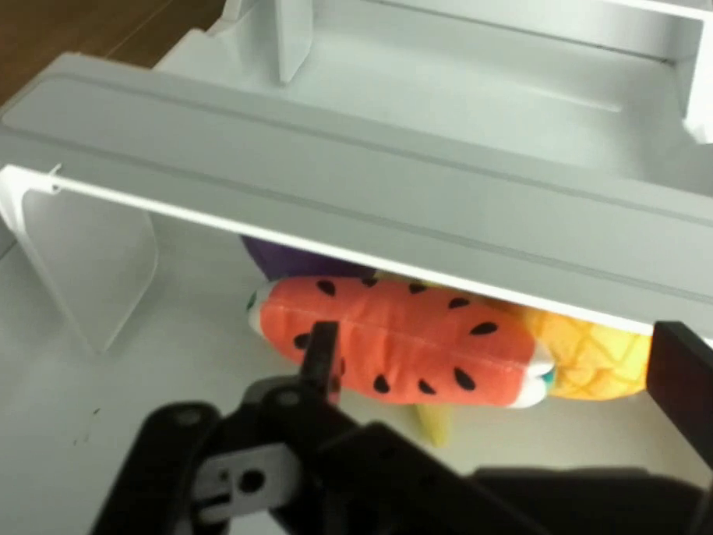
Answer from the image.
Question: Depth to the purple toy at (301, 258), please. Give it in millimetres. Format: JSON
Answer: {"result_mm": 274}

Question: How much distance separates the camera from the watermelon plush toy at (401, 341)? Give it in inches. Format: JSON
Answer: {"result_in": 9.7}

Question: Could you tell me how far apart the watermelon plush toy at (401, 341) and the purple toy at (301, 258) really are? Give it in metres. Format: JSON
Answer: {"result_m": 0.065}

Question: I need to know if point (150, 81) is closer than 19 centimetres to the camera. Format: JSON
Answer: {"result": false}

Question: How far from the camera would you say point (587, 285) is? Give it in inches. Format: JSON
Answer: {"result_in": 9.1}

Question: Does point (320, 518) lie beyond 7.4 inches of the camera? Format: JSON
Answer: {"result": false}

